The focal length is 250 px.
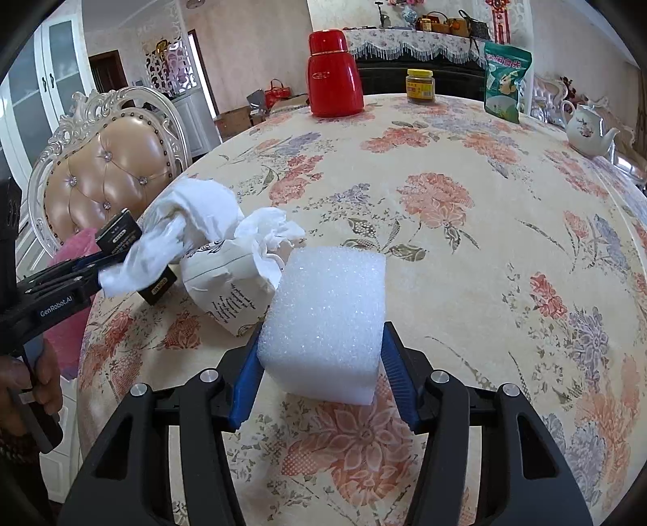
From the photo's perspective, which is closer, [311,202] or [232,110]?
[311,202]

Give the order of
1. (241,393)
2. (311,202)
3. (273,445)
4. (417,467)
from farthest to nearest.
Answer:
(311,202) > (273,445) > (417,467) > (241,393)

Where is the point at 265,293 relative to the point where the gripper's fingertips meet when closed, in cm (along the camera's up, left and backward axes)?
(2.0, 3.9, -2.4)

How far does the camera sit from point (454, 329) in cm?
15.0

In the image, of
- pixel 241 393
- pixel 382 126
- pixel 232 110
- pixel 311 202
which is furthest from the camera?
pixel 232 110

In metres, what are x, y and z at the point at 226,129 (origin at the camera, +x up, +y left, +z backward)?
(2.192, 1.564, -3.300)

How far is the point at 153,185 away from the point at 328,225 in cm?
53.3

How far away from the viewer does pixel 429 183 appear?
274 mm

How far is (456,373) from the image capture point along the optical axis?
0.129 m

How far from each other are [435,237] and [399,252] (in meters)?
0.041

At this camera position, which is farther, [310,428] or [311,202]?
[311,202]

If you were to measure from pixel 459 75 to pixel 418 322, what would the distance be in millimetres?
2516

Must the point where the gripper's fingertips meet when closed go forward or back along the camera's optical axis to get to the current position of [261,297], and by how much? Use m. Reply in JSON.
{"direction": "forward", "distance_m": 0.025}

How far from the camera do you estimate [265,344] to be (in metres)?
0.100

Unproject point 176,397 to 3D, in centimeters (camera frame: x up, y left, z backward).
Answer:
(-4.6, 5.2, -6.7)

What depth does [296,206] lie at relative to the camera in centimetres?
27.4

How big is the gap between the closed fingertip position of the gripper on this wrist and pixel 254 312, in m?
0.057

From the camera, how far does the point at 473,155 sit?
319 millimetres

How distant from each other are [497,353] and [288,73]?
411.8cm

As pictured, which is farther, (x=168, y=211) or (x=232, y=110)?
(x=232, y=110)

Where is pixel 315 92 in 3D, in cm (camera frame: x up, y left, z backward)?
(42.3, 2.4, -49.7)

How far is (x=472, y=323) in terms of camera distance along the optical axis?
0.492ft

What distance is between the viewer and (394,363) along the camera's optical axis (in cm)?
9.0

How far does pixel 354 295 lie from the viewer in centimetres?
11.0

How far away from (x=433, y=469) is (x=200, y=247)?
0.181m

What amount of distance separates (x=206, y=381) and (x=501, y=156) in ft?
1.562

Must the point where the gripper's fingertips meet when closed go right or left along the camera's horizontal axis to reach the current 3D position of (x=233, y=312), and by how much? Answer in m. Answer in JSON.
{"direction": "left", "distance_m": 0.062}
